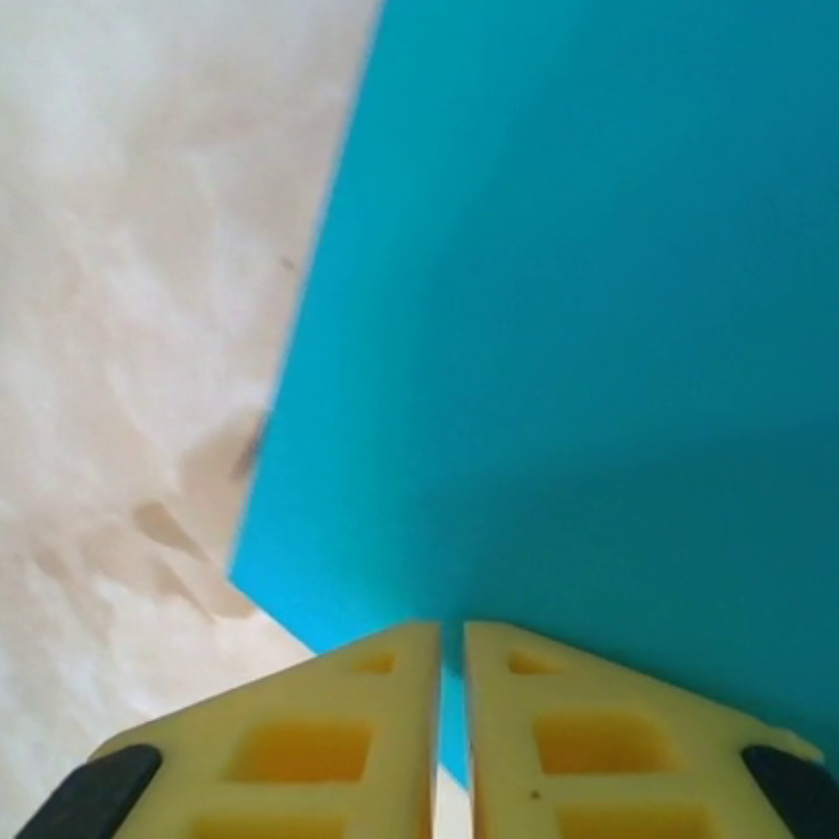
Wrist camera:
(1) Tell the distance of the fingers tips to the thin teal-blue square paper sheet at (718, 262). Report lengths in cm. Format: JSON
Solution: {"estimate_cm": 5.5}
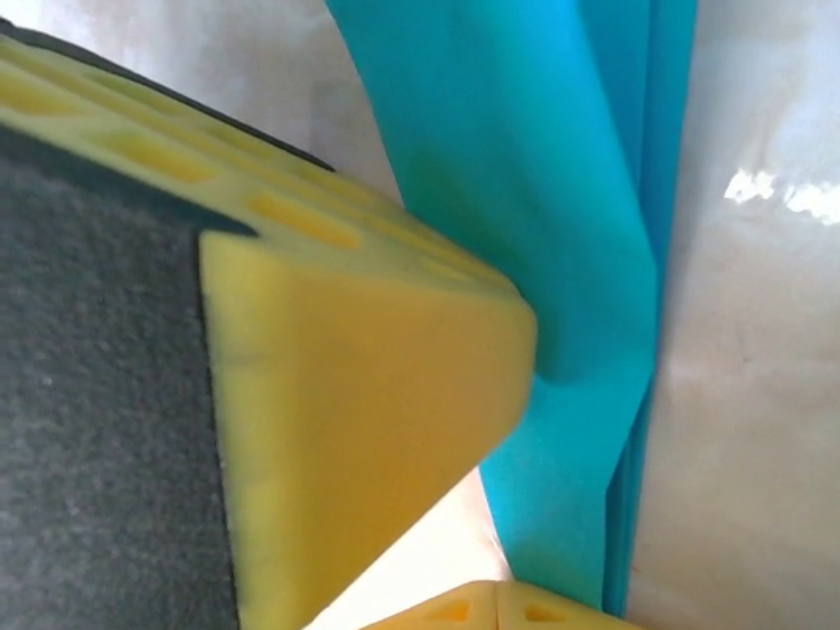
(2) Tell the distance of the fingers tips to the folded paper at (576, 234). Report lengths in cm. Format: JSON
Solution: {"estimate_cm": 5.8}
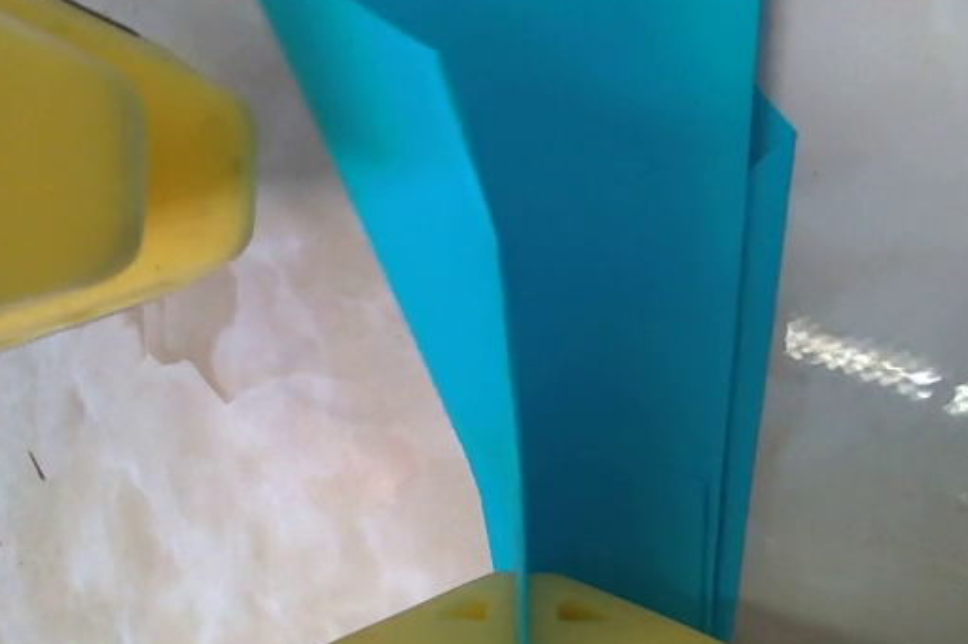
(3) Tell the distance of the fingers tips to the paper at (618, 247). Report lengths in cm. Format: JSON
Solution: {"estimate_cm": 4.7}
